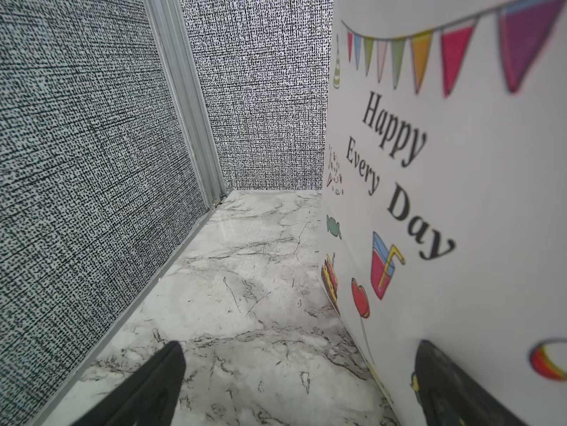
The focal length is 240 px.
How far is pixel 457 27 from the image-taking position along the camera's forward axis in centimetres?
6.8

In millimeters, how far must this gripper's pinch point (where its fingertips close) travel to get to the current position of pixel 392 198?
76

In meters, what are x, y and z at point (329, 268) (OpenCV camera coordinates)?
(0.042, 0.047, 0.211)

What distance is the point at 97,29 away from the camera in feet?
1.072

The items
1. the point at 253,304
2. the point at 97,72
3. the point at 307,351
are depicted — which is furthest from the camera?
the point at 97,72

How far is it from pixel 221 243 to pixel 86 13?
31.6 centimetres

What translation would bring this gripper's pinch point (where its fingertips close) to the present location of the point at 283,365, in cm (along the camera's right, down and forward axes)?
(-0.5, 7.4, 11.7)

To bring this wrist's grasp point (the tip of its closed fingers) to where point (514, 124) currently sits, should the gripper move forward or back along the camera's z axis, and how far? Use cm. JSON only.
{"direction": "back", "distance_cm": 3.5}

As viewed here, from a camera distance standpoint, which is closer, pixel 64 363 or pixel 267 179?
pixel 64 363

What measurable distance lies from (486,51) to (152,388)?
126 millimetres

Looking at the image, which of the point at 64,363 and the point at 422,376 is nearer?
the point at 422,376

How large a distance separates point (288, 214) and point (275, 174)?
0.475 feet

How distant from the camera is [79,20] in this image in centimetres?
30.6

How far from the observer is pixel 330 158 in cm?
17.3

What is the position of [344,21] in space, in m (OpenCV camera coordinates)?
(0.034, -0.099, 0.131)

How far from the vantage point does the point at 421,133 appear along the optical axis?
86mm

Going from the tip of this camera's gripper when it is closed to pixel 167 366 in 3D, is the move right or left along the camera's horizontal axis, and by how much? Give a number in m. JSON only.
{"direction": "left", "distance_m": 0.041}

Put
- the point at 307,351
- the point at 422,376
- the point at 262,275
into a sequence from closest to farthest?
the point at 422,376
the point at 307,351
the point at 262,275

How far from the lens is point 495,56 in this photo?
6.0 cm

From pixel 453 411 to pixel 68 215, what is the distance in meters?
0.380

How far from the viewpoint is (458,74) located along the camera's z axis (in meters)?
0.070

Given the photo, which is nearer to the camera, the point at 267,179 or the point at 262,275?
the point at 262,275

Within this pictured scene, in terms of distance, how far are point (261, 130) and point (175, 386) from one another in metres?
0.466

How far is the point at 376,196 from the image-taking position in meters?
0.119

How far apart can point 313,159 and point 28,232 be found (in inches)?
16.68

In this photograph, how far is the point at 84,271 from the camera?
30.7 centimetres

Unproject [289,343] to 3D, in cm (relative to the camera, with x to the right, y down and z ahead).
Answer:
(0.7, 11.7, 22.6)
